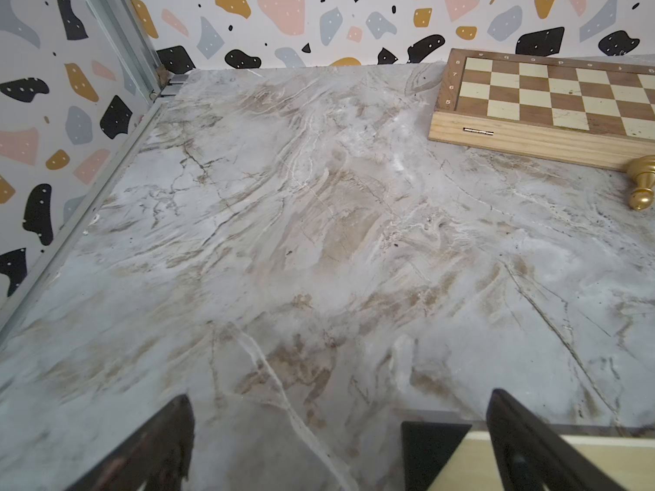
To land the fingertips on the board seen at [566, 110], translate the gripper 18.8 cm to the right, 7.0 cm up and 20.3 cm forward.
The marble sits 10.9 cm from the gripper's fingertips.
